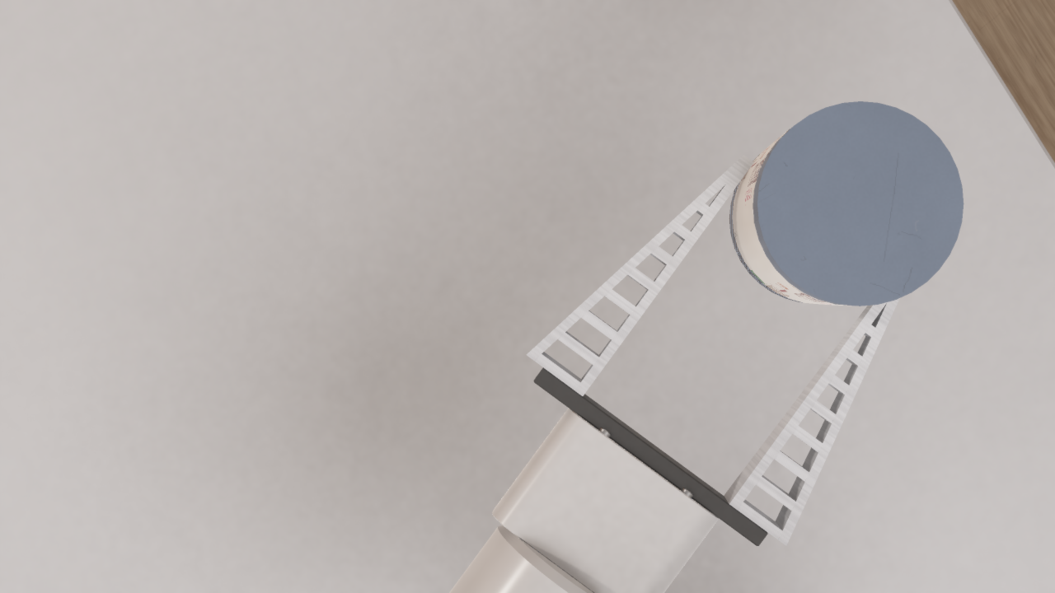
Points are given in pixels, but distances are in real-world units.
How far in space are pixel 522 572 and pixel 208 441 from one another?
0.956 ft

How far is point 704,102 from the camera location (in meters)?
0.825

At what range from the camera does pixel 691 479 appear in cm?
58.7

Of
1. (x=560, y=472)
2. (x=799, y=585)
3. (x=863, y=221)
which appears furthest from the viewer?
(x=799, y=585)

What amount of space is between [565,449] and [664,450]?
0.234 metres

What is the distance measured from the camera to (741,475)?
603mm

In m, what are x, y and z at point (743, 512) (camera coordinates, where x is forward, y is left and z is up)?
(0.585, -0.072, -0.072)

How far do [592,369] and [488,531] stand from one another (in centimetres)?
24.7

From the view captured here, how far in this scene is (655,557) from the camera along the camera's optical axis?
0.585 metres

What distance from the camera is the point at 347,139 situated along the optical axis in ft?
2.733

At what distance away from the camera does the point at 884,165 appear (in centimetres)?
51.7

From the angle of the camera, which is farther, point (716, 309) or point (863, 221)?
point (716, 309)

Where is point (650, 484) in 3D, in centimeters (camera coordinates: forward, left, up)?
(58.5, -4.1, -6.3)

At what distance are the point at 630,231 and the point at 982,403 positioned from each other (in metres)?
0.180

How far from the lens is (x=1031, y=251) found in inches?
31.95

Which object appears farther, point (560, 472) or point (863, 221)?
point (560, 472)

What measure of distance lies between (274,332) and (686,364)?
0.193 meters

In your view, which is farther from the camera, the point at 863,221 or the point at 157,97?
the point at 157,97

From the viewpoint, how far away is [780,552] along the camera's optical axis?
80.8cm

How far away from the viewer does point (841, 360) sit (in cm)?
58.8

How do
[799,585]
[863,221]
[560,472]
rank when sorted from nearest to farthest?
[863,221], [560,472], [799,585]

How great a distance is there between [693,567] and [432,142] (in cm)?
23.3

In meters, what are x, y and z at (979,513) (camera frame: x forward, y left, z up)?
(0.804, -0.207, -0.099)
